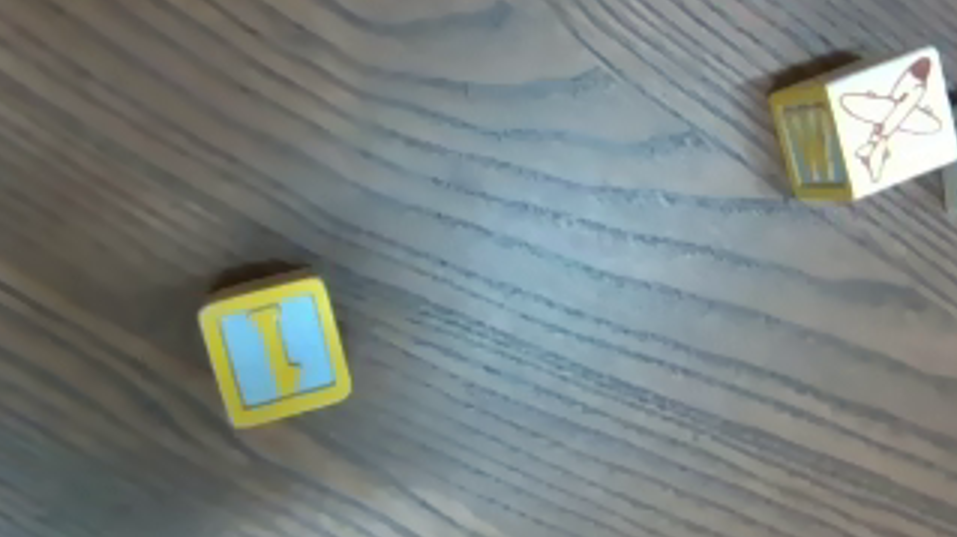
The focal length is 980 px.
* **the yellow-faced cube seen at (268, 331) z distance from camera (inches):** 8.8
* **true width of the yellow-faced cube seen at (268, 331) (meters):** 0.029
